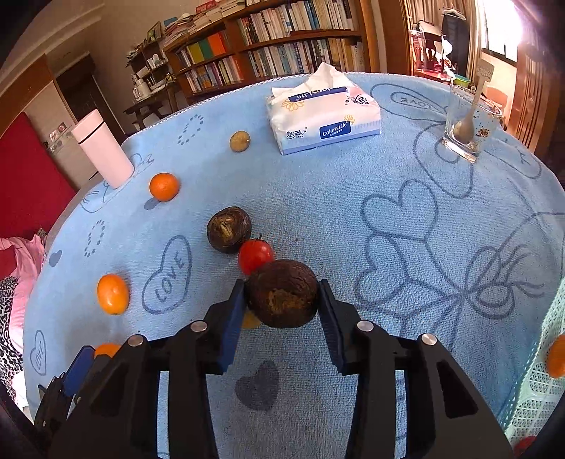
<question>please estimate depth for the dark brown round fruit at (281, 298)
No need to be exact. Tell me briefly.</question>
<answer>Around 105 mm.</answer>
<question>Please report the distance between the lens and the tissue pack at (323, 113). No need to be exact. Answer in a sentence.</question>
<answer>It's about 203 mm away.</answer>
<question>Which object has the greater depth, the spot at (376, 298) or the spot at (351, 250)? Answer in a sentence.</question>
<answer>The spot at (351, 250) is the more distant one.</answer>
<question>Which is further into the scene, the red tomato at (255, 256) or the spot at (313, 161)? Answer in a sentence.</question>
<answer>I'd go with the spot at (313, 161).</answer>
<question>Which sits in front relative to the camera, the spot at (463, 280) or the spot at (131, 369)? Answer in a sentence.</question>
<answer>It looks like the spot at (131, 369) is nearer.</answer>
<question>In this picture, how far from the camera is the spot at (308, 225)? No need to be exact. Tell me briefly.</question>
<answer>Estimated at 176 mm.</answer>
